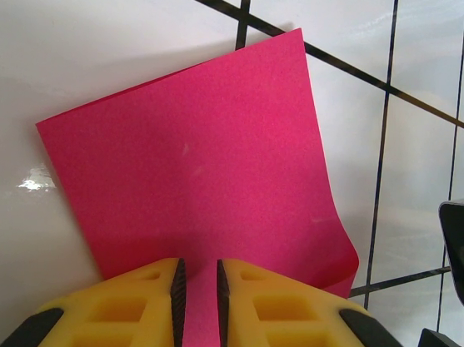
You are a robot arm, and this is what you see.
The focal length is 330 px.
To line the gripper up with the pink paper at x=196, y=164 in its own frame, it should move 0.001 m to the left and 0.028 m up.
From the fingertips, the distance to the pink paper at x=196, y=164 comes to 0.031 m.
